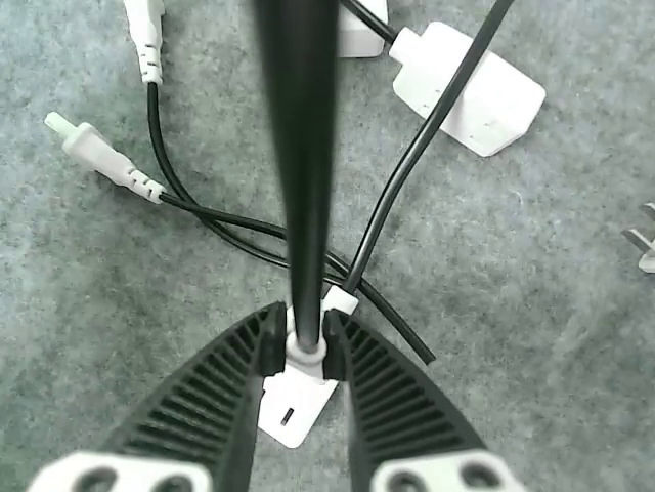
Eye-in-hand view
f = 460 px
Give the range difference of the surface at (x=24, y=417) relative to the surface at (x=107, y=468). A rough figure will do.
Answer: 12 cm
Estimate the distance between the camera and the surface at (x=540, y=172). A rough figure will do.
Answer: 19 cm
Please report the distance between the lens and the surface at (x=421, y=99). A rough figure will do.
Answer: 18 cm
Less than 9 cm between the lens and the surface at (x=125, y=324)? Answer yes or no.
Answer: no
